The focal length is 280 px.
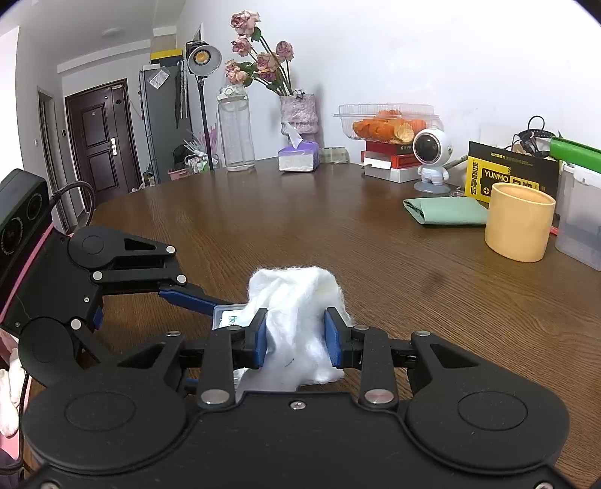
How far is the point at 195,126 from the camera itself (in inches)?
108.10

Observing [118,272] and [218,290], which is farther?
[218,290]

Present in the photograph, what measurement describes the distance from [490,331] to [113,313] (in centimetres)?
36.8

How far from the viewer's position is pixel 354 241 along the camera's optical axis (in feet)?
1.172

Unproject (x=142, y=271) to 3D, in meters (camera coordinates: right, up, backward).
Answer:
(-0.110, -0.017, -0.181)

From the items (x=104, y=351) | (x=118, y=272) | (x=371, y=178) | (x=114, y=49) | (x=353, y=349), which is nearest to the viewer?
(x=353, y=349)

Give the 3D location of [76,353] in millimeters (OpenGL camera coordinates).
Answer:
(-131, -63, -121)

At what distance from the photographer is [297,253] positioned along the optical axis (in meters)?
0.342

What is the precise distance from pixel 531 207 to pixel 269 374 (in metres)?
0.323

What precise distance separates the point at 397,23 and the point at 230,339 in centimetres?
80.7

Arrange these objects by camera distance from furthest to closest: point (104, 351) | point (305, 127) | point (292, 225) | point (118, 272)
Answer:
point (305, 127)
point (292, 225)
point (118, 272)
point (104, 351)

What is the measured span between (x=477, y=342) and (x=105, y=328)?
0.343 meters

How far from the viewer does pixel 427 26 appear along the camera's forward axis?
460 mm

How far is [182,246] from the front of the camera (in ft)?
1.294

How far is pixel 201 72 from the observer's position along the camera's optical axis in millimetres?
1235

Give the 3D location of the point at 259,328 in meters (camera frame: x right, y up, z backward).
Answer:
(-0.014, -0.032, -0.109)

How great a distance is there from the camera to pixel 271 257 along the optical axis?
0.340 meters

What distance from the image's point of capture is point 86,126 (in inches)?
120.89

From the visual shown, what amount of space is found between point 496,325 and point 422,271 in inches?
4.16

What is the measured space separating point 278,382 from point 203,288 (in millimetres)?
198

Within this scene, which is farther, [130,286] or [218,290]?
[218,290]

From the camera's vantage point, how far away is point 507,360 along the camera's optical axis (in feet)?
0.508

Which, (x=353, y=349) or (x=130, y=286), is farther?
(x=130, y=286)
